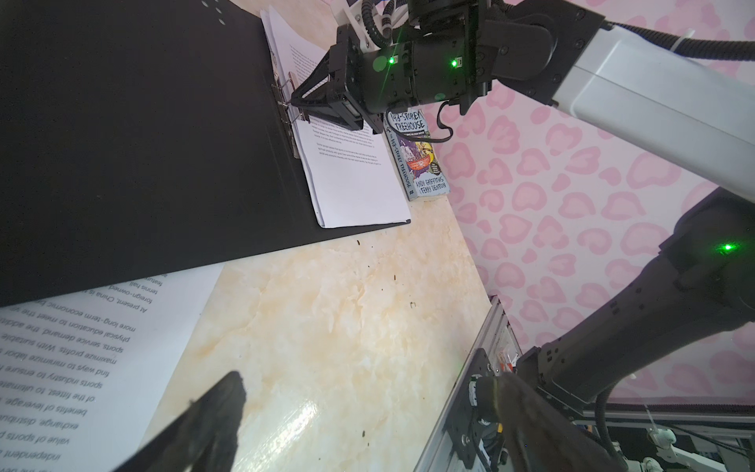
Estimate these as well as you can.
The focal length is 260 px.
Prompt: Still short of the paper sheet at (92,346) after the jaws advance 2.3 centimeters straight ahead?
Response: Yes

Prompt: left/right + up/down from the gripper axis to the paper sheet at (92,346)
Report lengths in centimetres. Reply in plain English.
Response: It's 16.5 centimeters left and 4.0 centimeters down.

